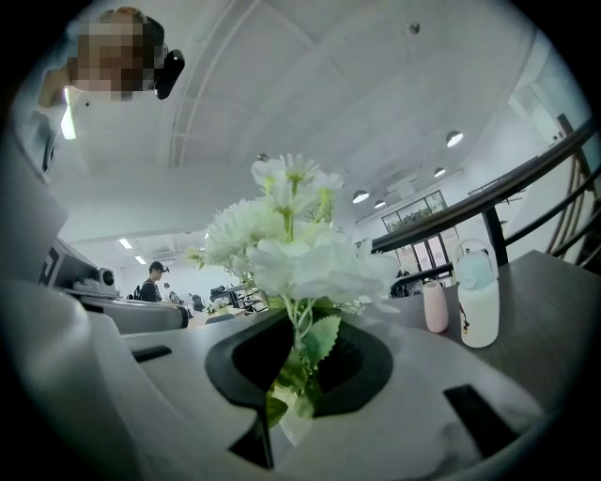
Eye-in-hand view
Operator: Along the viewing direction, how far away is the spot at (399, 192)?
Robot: 4.97 m.
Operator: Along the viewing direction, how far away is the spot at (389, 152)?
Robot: 3.80 m.
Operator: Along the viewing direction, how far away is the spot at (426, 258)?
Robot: 5.46 m.
